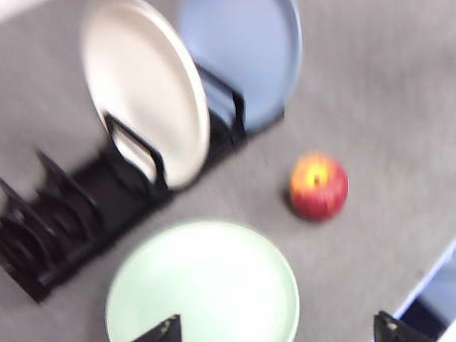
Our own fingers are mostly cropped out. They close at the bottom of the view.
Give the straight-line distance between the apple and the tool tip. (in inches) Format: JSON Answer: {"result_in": 16.0}
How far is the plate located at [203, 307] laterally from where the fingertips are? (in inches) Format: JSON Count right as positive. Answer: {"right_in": -3.3}
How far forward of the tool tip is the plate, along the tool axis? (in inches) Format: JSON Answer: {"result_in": 12.7}
